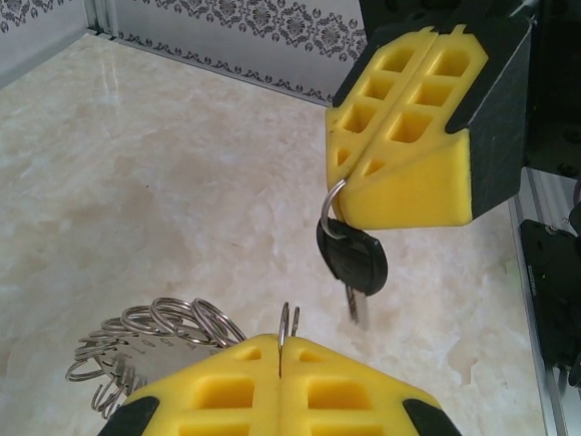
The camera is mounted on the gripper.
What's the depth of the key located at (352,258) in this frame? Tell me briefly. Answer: About 130 millimeters from the camera.
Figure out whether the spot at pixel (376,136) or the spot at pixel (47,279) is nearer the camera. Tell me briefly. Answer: The spot at pixel (376,136) is nearer.
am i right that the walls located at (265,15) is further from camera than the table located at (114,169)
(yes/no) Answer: Yes
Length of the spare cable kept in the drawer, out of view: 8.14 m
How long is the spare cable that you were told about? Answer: 8.14 m
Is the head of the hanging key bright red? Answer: No, the head of the key is black.
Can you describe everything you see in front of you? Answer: A pale, marbled surface is in view, with walls behind it that carry a dark ornamental pattern. A yellow and black gripper at the upper right has a black-headed key hanging from it by a metal ring, and other yellow fingers at the bottom edge have a bit of metal at their tip. At the lower left, many metal rings are arranged around a shiny, silvery piece.
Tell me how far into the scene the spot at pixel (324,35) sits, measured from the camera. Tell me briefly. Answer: The depth is 641 millimeters.
